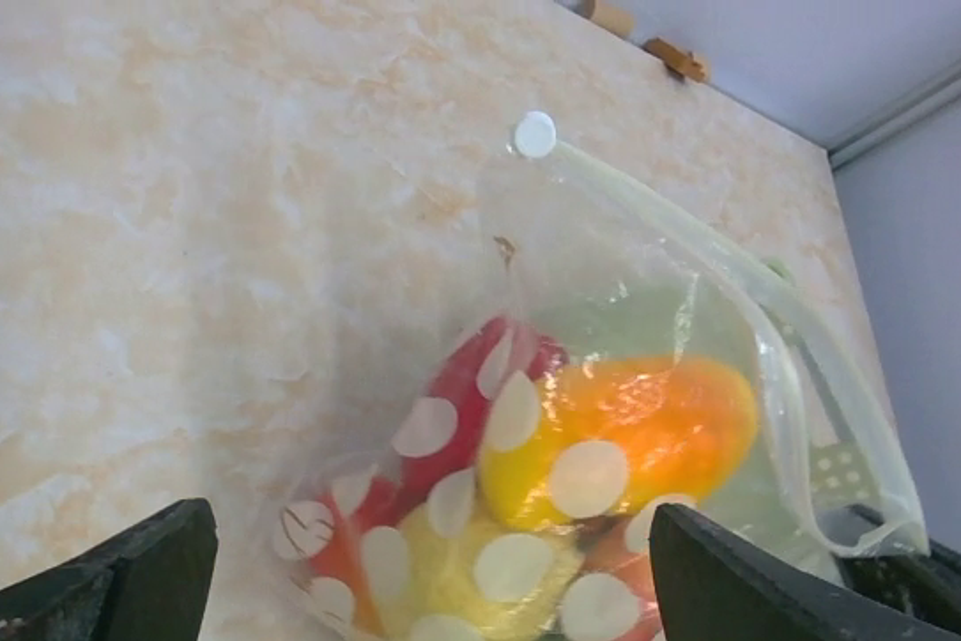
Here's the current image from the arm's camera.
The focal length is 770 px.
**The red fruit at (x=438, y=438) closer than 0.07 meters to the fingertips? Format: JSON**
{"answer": false}

